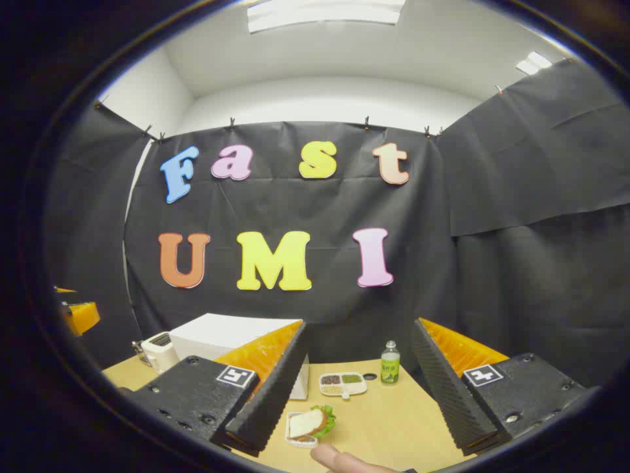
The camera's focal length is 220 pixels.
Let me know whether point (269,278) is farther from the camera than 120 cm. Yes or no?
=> no
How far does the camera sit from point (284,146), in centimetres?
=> roughly 103.4 cm
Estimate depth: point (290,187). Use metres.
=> roughly 1.007 m
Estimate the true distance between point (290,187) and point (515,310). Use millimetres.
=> roughly 1158 mm
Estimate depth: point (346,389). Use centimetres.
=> roughly 50.8 cm
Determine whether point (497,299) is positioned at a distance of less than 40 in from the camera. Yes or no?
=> yes
